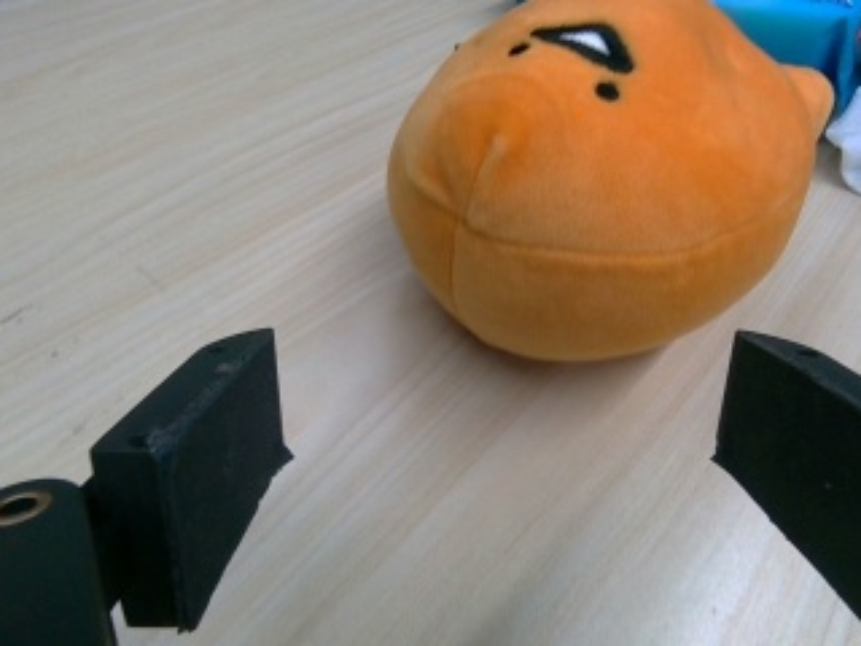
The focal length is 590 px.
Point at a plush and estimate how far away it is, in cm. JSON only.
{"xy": [606, 141], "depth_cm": 13.8}
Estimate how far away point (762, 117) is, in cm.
15.4
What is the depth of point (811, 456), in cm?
7.9
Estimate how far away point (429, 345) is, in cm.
21.4
